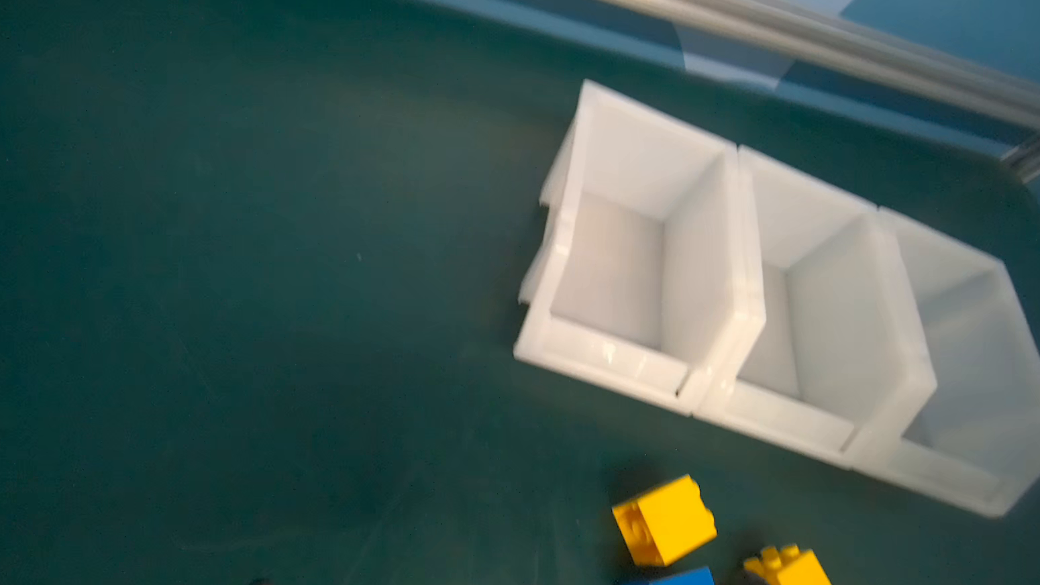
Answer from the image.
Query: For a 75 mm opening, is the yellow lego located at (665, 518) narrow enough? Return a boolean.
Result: true
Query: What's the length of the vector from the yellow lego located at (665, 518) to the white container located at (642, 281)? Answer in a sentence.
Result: They're about 167 mm apart.
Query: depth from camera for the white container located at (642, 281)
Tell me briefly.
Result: 352 mm, roughly.
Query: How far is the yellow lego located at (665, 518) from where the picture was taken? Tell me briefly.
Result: Somewhere near 244 mm.
